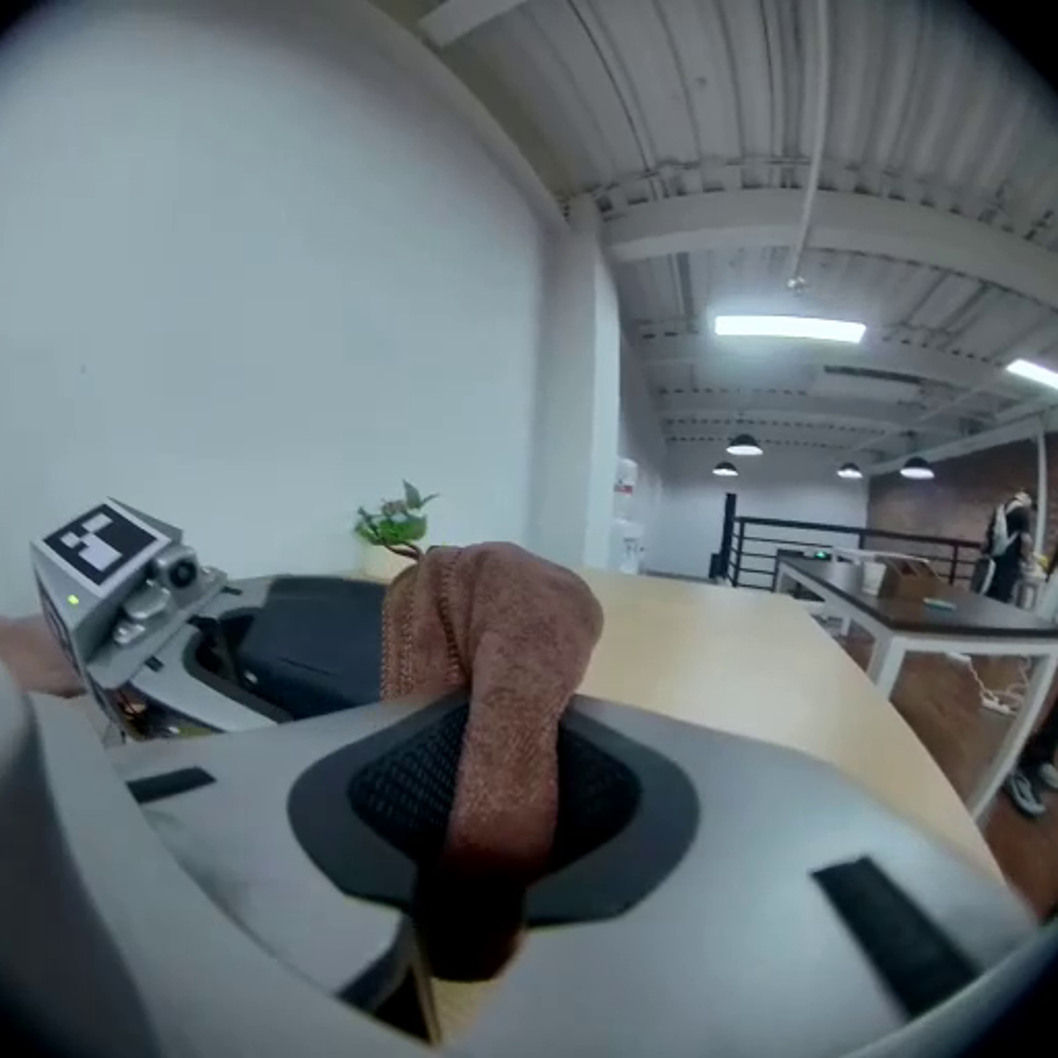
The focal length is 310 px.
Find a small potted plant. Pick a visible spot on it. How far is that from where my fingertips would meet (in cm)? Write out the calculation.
Where the fingertips would meet: pixel (485, 672), depth ≈ 10.7 cm
Small potted plant: pixel (395, 527), depth ≈ 68.2 cm
Forward = object depth − fingertip depth = 68.2 − 10.7 = 57.5 cm
Right of the fingertips ≈ -24.1 cm
Down from the fingertips ≈ -4.9 cm
Distance = √(forward² + right² + down²) = √(57.5² + (-24.1)² + (-4.9)²) = 62.5 cm
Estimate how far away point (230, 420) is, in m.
0.479
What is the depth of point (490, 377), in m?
1.160
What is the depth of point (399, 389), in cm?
82.4
